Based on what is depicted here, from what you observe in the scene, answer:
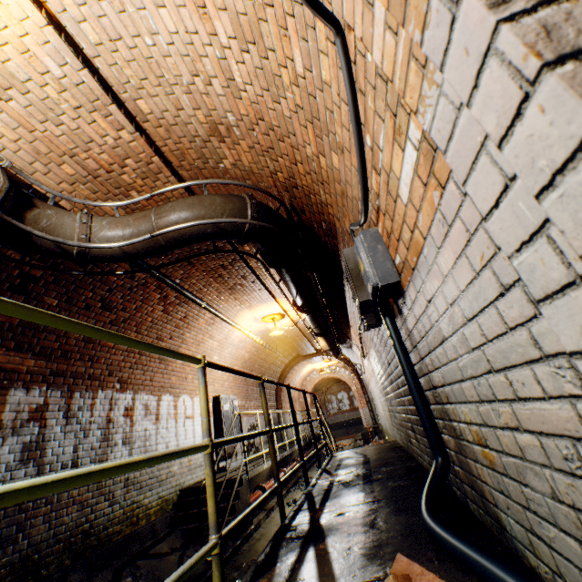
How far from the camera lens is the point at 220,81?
2.40m

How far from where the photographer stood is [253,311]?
26.8 ft

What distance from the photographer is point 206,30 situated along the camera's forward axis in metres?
2.05

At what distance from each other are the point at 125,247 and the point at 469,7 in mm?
3109

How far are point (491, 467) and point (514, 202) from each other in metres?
1.30

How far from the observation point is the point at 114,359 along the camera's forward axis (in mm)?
5155

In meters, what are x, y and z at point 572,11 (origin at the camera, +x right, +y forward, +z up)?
(0.32, 0.34, 0.32)

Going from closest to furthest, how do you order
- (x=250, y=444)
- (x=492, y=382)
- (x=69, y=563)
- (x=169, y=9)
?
(x=492, y=382)
(x=169, y=9)
(x=69, y=563)
(x=250, y=444)

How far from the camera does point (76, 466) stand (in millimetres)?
4141

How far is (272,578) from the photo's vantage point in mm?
1586

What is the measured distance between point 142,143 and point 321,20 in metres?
2.69

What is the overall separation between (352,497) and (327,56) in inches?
132

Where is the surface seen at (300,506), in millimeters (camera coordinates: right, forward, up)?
(89, 2818, -2085)

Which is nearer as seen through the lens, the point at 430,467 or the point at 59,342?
the point at 430,467

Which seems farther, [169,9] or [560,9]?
[169,9]

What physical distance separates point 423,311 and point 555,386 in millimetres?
850

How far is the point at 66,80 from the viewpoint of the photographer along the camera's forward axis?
2497mm

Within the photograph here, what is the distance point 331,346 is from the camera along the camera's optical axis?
29.2 feet

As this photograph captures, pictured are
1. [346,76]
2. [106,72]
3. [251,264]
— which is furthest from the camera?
[251,264]

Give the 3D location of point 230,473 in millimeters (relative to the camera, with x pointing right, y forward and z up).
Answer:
(-1416, 6888, -4302)

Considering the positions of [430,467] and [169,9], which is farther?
[430,467]

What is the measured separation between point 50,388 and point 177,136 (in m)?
3.80

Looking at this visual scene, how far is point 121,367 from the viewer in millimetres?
5315
